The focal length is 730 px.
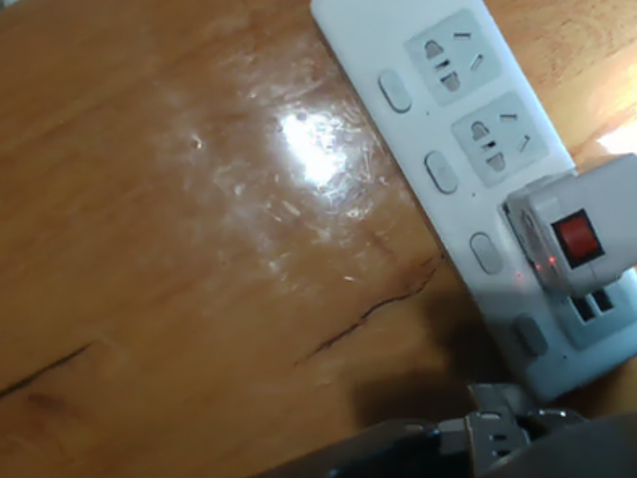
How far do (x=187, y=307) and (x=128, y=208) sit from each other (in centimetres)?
5.7

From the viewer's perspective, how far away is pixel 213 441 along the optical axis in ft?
1.212

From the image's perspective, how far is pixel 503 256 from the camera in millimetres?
327

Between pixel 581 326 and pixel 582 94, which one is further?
pixel 582 94

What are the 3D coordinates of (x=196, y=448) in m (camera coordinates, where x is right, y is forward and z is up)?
(-0.060, 0.370, -0.104)

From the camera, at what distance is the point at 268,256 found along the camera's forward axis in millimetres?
366

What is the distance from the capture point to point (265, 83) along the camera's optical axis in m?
0.364

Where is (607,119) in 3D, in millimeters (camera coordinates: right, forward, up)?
(142, 353, 59)

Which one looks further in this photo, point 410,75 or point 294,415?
point 294,415

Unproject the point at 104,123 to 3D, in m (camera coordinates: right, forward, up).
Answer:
(-0.105, 0.370, 0.057)

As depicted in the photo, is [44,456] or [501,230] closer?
[501,230]

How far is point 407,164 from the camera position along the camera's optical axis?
12.99 inches

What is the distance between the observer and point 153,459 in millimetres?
371

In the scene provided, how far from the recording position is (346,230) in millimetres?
363

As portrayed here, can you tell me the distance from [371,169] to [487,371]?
0.116 meters

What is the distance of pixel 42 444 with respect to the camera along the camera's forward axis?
1.231ft

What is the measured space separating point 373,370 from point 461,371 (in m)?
0.043

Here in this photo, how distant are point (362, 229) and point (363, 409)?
0.293ft

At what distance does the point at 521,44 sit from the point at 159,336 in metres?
0.230

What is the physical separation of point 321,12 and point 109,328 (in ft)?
0.605

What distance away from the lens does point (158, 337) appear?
0.370 m
